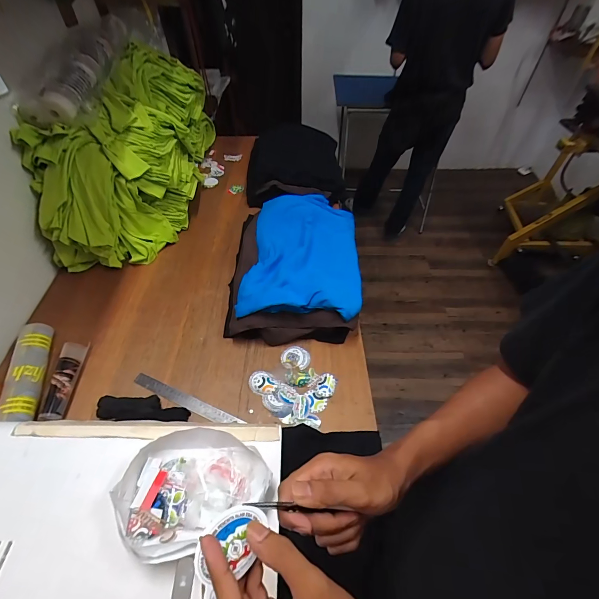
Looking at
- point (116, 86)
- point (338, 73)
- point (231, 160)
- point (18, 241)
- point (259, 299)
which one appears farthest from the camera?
point (338, 73)

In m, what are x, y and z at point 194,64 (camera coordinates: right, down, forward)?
(-0.466, -1.046, 1.437)

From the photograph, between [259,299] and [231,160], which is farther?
[231,160]

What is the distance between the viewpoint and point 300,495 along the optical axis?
27.5 centimetres

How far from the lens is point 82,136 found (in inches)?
33.77

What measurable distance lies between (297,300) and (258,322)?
4.31 inches

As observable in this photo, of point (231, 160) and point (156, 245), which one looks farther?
point (231, 160)

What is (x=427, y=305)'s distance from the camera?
1.979 meters

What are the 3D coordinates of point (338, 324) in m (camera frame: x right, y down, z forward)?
(0.097, 0.062, 0.802)

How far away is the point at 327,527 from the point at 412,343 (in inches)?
63.77

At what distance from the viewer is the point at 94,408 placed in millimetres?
710

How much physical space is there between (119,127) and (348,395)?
3.123ft

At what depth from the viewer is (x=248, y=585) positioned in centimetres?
24.5

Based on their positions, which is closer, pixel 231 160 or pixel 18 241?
pixel 18 241

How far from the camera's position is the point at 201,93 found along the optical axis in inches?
49.84

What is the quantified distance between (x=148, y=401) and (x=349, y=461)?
0.553 metres

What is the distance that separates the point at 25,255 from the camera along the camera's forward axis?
3.019ft

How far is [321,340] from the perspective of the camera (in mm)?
844

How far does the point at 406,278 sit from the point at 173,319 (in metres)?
1.636

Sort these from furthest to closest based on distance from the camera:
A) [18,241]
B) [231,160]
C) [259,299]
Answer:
1. [231,160]
2. [18,241]
3. [259,299]

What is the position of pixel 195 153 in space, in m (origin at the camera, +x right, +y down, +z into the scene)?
(-0.417, -0.587, 1.301)

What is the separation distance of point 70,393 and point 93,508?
345 mm

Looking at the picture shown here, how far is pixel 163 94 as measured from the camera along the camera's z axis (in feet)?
3.670
